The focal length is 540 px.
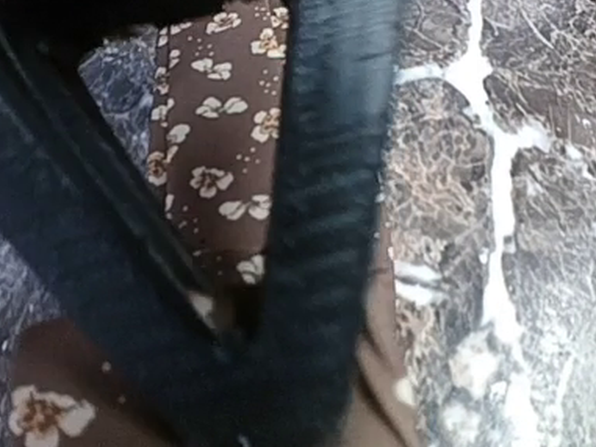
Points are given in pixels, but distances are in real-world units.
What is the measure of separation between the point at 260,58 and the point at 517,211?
8.0cm

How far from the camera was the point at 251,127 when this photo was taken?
134 mm

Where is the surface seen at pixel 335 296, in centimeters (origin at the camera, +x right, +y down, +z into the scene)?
(0.4, 0.7, 5.4)

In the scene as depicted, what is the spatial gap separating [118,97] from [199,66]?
0.027 metres

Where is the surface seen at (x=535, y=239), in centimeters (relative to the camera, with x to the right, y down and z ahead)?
(5.8, 0.4, 12.3)

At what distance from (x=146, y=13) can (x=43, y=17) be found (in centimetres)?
1.4

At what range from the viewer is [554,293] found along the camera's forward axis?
11.6cm

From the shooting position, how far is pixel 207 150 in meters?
0.131

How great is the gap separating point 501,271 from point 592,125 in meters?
0.058

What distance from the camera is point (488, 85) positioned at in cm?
14.7

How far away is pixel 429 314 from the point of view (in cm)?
11.6

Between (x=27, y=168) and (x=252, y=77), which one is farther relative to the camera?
(x=252, y=77)

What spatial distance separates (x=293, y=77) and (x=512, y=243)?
0.309 feet

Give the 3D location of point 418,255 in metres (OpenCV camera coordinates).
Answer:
(0.028, 0.007, 0.123)

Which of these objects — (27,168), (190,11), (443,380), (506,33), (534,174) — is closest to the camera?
(27,168)

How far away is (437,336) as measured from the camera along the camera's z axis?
0.113m

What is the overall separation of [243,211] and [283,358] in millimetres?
72

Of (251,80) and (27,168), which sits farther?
(251,80)

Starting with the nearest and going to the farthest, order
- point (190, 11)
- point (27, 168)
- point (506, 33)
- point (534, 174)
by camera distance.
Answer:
point (27, 168) < point (190, 11) < point (534, 174) < point (506, 33)

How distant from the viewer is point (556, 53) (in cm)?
15.3

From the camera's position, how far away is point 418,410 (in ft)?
0.347

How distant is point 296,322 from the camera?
0.177 ft

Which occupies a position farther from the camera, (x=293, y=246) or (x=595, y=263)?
(x=595, y=263)
